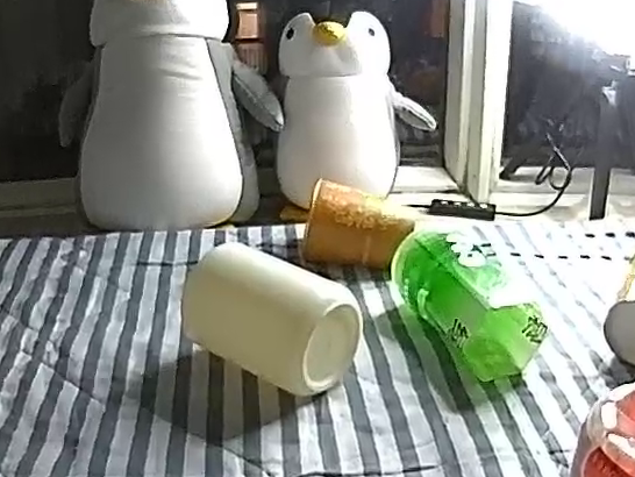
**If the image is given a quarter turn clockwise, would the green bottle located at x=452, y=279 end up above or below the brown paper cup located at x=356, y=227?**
Below

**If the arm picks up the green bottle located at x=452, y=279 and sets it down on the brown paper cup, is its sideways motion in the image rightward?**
No

